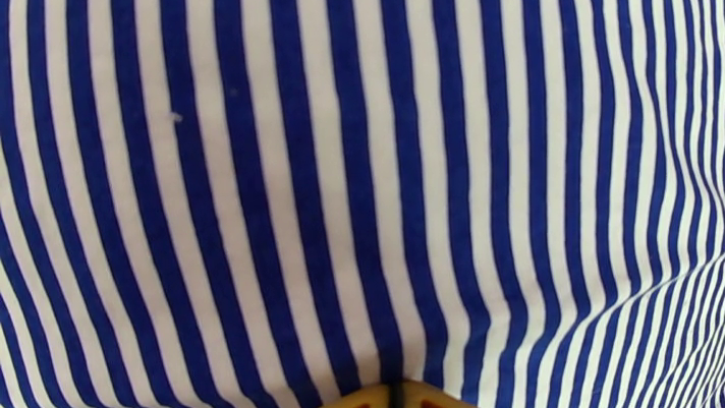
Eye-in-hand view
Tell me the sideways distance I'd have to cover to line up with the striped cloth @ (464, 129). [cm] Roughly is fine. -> right: 1 cm
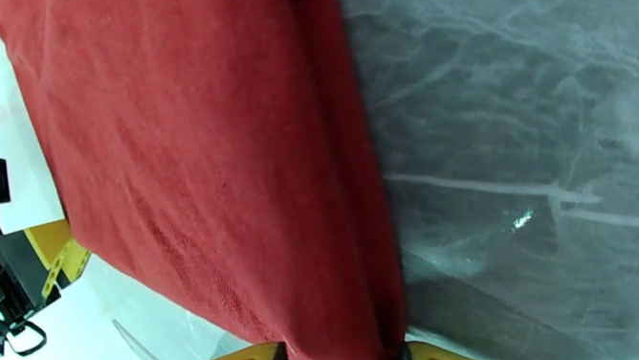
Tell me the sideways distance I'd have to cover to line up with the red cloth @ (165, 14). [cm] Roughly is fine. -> left: 4 cm
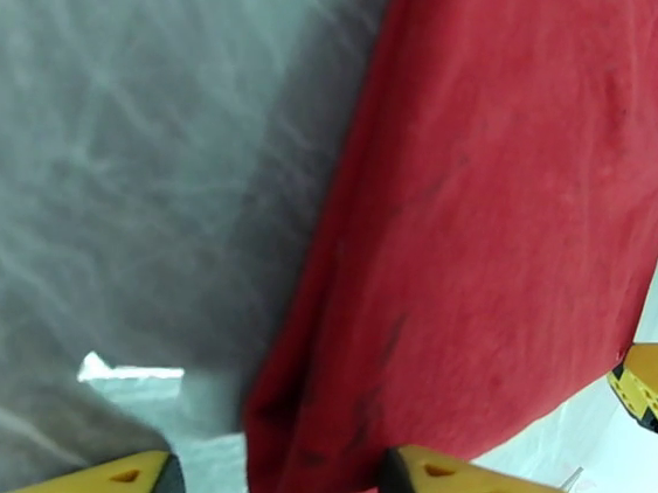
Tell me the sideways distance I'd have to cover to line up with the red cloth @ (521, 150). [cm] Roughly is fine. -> right: 5 cm
